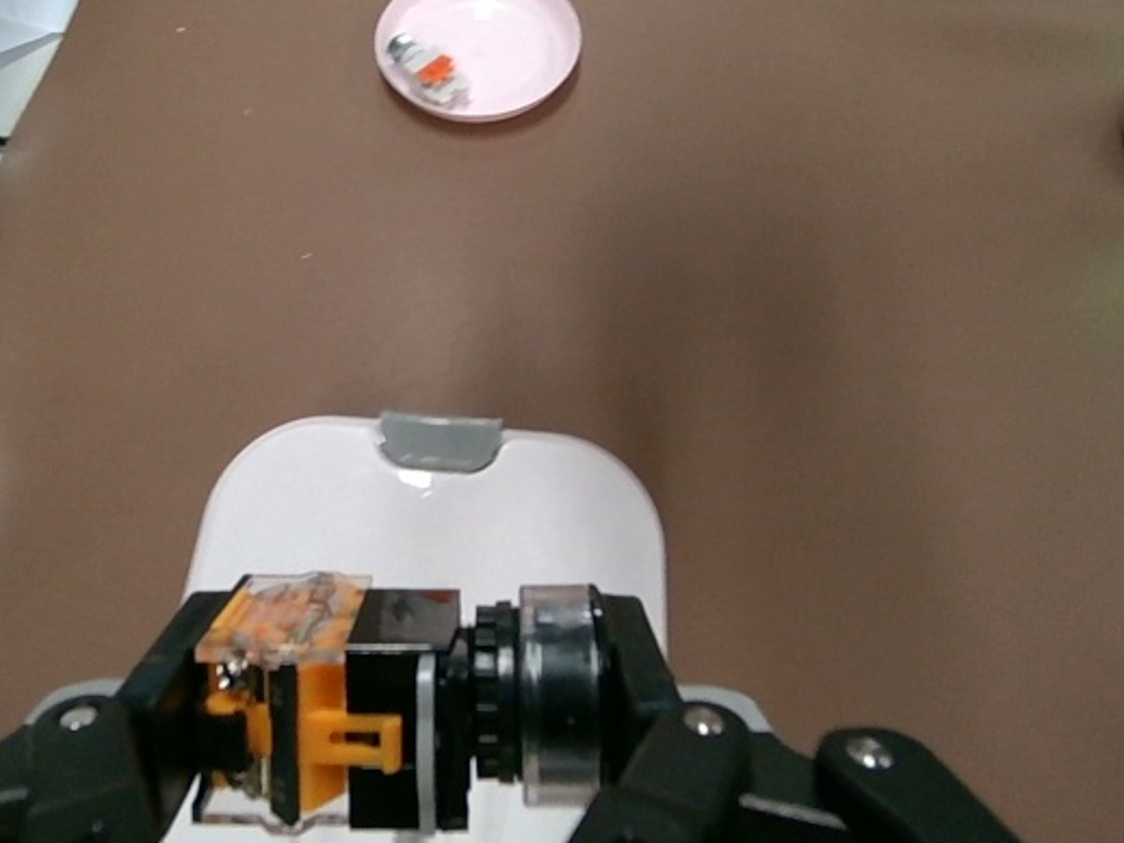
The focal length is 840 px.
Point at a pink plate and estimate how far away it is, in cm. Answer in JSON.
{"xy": [499, 18], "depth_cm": 78.1}
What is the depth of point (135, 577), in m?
0.572
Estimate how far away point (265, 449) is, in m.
0.450
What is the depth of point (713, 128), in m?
0.722
